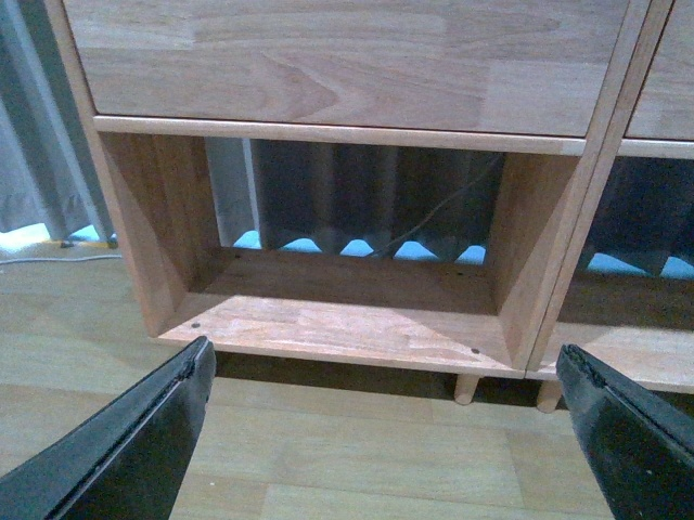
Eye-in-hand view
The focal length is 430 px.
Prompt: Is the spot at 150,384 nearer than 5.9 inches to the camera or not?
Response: yes

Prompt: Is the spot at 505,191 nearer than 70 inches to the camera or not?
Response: yes

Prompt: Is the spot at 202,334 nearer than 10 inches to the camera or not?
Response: no

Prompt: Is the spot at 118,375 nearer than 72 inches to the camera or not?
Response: yes

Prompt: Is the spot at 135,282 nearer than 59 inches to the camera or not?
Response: yes

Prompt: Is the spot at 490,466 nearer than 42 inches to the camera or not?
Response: yes

